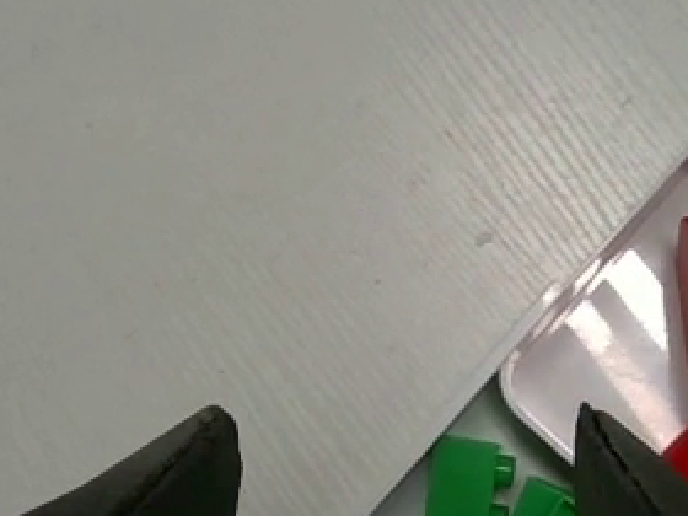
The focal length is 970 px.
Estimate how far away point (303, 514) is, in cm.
32.5
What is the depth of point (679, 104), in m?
0.328
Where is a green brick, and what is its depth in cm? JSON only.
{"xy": [470, 470], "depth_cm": 28.7}
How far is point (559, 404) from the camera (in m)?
0.315
